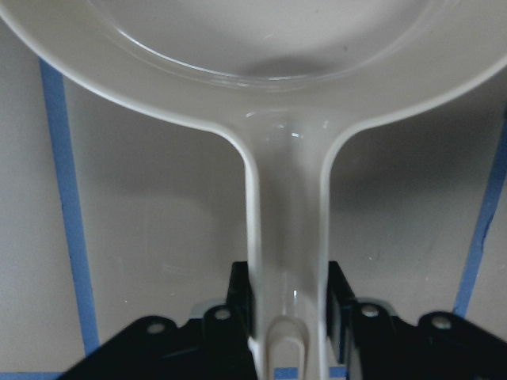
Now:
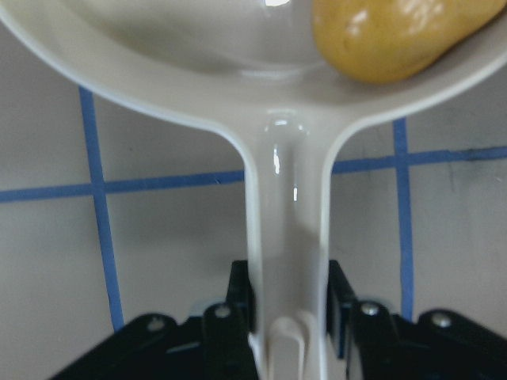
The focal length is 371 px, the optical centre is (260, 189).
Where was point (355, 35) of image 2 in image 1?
out of view
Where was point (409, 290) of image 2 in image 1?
out of view
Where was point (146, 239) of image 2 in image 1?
out of view
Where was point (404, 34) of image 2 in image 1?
out of view
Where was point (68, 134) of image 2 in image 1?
[58, 320]
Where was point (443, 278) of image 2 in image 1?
out of view
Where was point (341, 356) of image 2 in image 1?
on the gripper
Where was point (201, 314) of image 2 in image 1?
on the gripper
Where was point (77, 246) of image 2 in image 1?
out of view
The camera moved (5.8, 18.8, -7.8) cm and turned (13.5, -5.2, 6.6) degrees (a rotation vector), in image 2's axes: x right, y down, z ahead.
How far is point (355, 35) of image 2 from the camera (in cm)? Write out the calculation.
Match in image 1: out of view, so can't triangulate
Depth: about 17.4 cm
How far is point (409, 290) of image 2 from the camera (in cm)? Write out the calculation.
Match in image 1: out of view, so can't triangulate
Depth: about 30.1 cm
